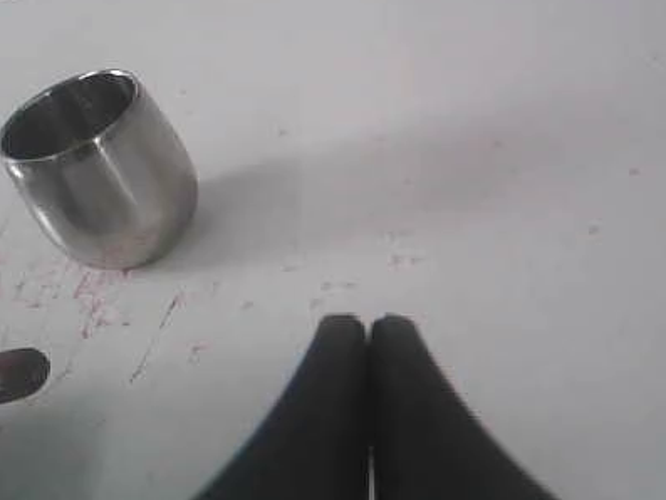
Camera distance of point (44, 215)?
38 cm
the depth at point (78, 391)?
37 cm
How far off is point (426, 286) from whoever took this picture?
35 cm
